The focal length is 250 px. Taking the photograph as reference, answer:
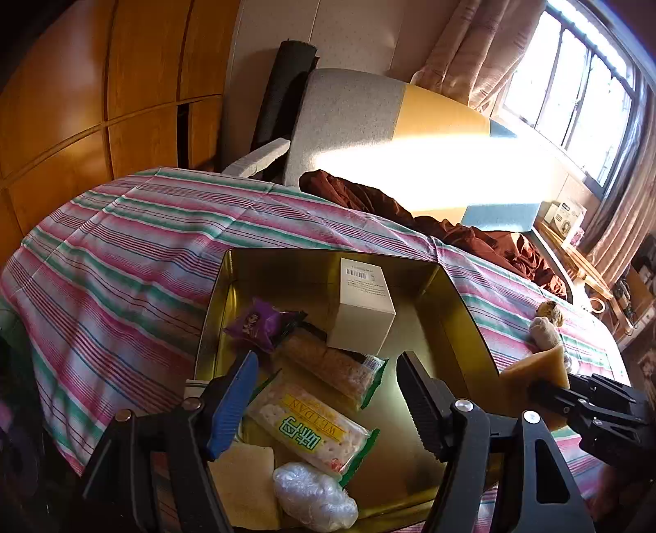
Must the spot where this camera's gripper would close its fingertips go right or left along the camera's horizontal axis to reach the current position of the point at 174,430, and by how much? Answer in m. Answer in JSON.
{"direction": "left", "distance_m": 0.046}

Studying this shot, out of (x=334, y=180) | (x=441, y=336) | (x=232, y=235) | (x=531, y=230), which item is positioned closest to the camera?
(x=441, y=336)

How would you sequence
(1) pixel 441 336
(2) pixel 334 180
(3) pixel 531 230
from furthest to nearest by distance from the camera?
(3) pixel 531 230 → (2) pixel 334 180 → (1) pixel 441 336

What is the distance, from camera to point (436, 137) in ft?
2.53

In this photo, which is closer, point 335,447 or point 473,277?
point 335,447

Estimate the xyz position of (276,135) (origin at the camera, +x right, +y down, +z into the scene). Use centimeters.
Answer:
(-21.3, -64.4, 92.3)

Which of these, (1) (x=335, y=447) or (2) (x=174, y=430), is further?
(1) (x=335, y=447)

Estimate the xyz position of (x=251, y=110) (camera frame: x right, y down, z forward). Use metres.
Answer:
(-0.381, -0.900, 1.012)

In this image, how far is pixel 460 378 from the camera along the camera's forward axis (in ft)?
0.83

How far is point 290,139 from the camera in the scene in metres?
0.87

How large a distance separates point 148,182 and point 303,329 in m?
0.54

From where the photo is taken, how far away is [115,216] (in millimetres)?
356

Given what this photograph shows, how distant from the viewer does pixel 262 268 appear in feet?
0.96

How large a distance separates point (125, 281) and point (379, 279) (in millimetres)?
329

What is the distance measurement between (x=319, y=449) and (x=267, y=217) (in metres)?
0.36

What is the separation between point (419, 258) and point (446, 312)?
137mm

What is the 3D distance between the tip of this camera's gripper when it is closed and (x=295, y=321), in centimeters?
12.6

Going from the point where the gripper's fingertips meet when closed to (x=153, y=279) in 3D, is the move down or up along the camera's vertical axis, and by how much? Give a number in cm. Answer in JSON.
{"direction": "up", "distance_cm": 4.5}

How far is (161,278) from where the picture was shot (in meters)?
0.28

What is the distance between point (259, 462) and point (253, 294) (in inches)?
7.65

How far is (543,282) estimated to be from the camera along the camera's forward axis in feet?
2.02

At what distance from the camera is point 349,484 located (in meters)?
0.16

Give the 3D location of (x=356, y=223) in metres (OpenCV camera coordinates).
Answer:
(0.055, -0.115, 0.444)

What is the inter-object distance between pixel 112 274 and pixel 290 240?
28.2 cm

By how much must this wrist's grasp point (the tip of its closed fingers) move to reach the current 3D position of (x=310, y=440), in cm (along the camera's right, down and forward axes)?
(-1.2, 8.1, 3.4)

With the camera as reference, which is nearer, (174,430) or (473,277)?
(174,430)

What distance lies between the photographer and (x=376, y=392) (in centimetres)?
23.2
